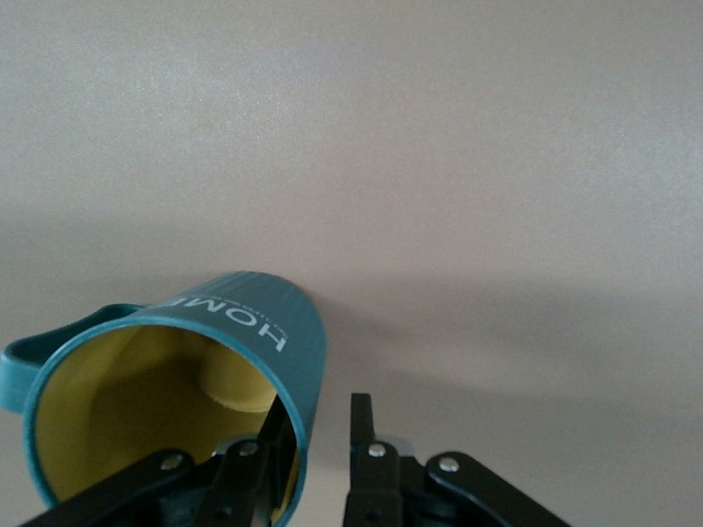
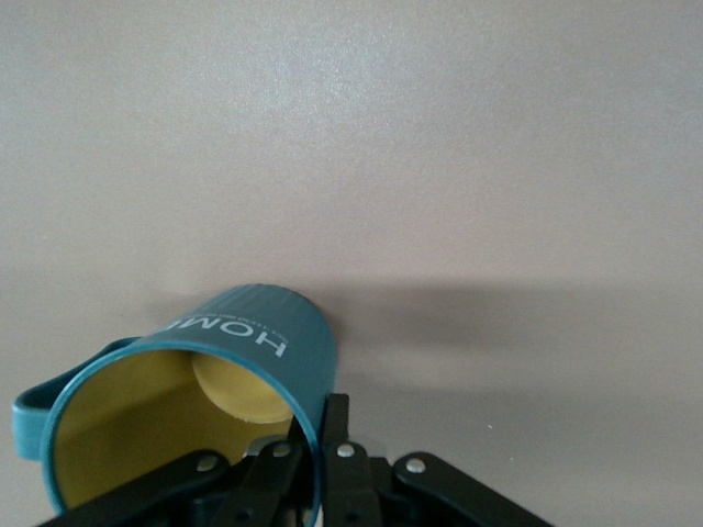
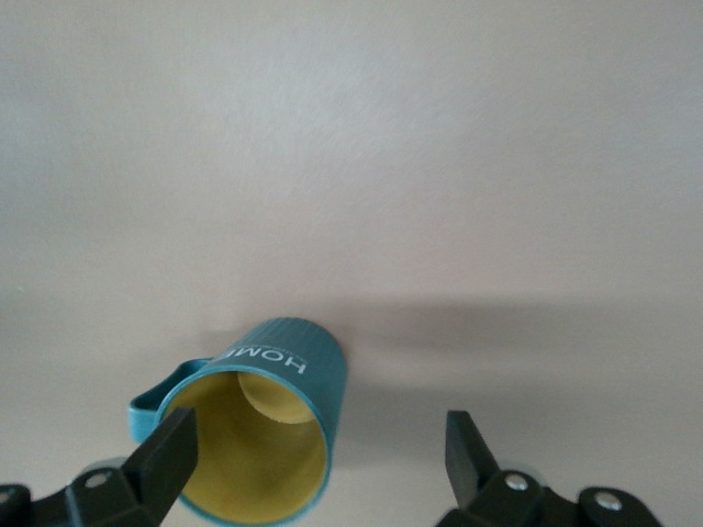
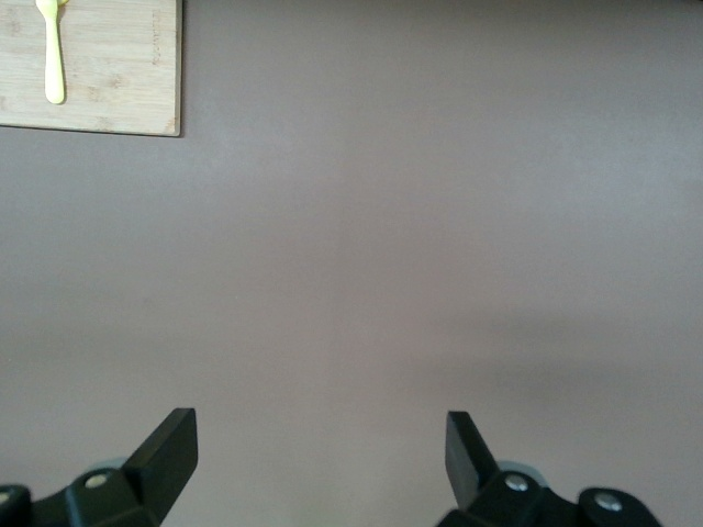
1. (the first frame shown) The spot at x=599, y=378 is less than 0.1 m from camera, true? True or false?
false
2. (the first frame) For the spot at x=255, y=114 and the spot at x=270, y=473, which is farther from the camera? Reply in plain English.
the spot at x=255, y=114
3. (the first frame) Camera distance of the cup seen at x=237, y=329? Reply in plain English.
Approximately 0.128 m.
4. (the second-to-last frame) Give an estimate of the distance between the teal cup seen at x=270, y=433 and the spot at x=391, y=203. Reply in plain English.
Roughly 0.165 m.
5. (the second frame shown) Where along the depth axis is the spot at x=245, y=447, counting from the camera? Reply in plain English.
Approximately 0.197 m.
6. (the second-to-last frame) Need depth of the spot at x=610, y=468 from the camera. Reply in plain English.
It's about 0.276 m away.
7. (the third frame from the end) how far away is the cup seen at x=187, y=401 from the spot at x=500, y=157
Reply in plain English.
The distance is about 0.186 m.
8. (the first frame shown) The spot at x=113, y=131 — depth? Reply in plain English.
Estimated at 0.202 m.
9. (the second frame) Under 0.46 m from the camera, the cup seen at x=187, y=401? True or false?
true
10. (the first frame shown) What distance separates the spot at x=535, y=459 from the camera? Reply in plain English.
Roughly 0.220 m.
